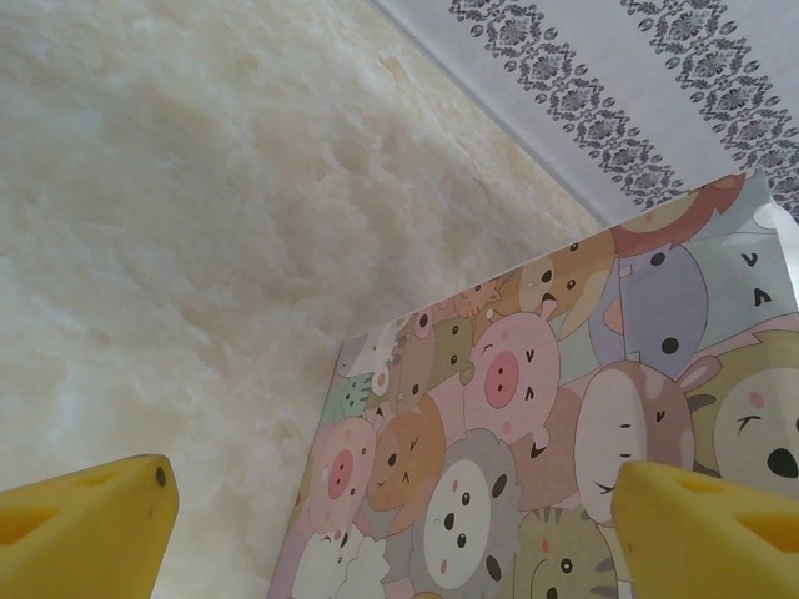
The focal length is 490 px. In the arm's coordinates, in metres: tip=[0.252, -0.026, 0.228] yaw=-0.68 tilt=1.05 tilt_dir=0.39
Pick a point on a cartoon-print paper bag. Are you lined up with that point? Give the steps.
Cartoon-print paper bag: pixel (483, 418)
Spot straight below the gripper: (117, 499)
Error right in the picture ≈ 0.109 m
Error up in the picture ≈ 0.034 m
Picture right, in the arm's axes = (cos(yaw), sin(yaw)) = (cos(-0.68), sin(-0.68)) = (0.778, -0.629)
Picture up, in the arm's axes = (-sin(yaw), cos(yaw)) = (0.629, 0.778)
Move = error right × picture right + error up × picture up = 0.109 × (0.778, -0.629) + 0.034 × (0.629, 0.778) = (0.106, -0.042) m
New position = tip + move = (0.252, -0.026) + (0.106, -0.042) = (0.358, -0.068) m
Distance to move = √(0.106² + (-0.042)²) = 0.114 m
Lined up (within 0.02 m)? 0.114 ≥ 0.02, so no
